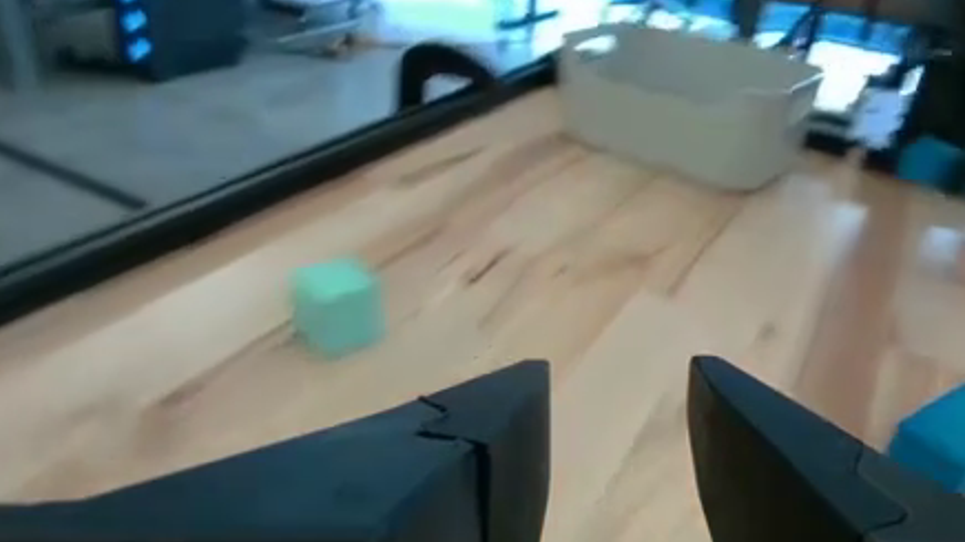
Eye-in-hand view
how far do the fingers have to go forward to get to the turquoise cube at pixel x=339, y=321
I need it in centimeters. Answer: The turquoise cube at pixel x=339, y=321: 20cm.
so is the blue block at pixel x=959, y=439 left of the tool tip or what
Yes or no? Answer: no
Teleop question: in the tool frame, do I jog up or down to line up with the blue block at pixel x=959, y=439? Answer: The gripper should go down.
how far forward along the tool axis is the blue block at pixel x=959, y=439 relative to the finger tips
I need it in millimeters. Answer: 138mm ahead.
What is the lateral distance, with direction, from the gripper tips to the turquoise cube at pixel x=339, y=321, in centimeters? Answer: My estimate is 11cm left.
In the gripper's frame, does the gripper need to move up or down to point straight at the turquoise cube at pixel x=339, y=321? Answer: It's down in the gripper's frame.
